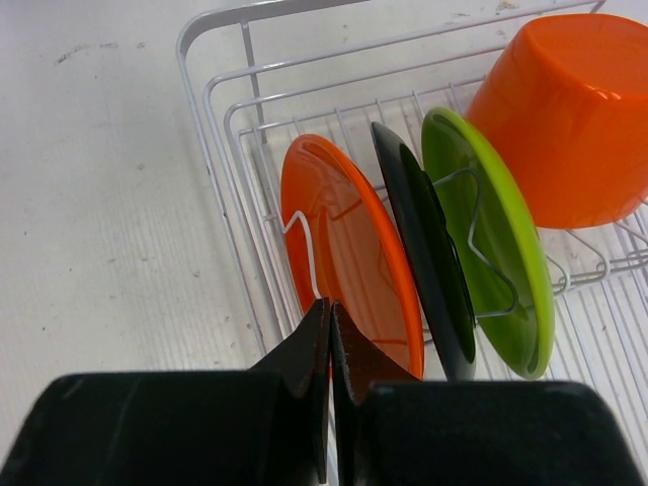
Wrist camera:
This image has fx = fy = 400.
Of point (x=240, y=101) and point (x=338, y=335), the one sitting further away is point (x=240, y=101).
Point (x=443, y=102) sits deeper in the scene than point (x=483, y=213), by 111 millimetres.
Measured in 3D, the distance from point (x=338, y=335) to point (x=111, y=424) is 78 millimetres.
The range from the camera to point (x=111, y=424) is 32 millimetres.
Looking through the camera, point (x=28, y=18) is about 281 millimetres away.
